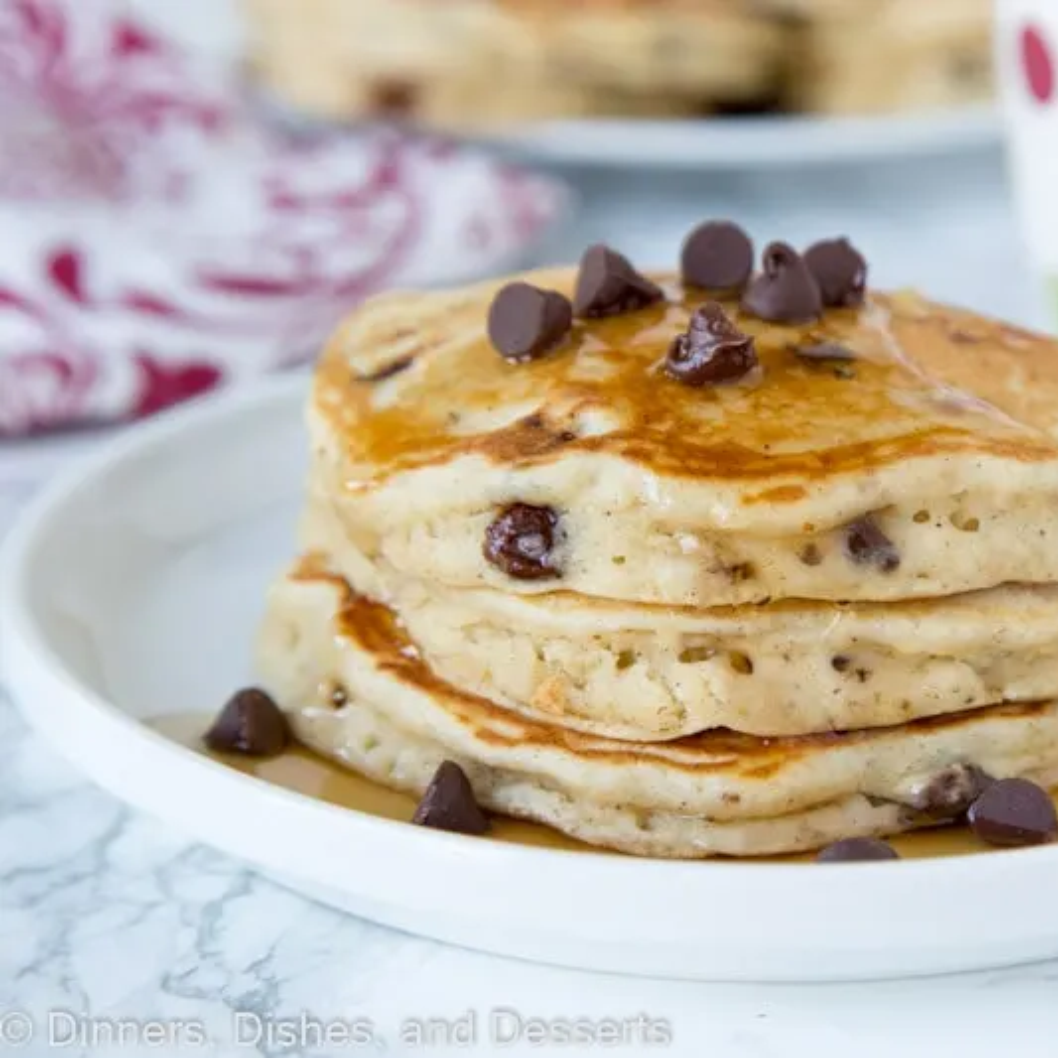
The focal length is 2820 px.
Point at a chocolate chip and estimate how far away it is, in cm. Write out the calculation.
Pixel: (711, 350)
Edges: (663, 366), (753, 340)
Apparent size = sqrt((753 - 663)**2 + (366 - 340)**2) = 94 px
True size ~ 1.2 cm
Depth = focal length * true size / apparent size = 2820 * 1.2 / 94 = 36.0 cm
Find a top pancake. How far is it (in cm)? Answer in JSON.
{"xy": [739, 449], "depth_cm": 34.1}
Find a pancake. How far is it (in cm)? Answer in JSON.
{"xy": [640, 779], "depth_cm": 34.2}
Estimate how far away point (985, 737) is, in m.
0.355
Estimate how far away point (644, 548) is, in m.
0.340
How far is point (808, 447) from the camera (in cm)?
34.3
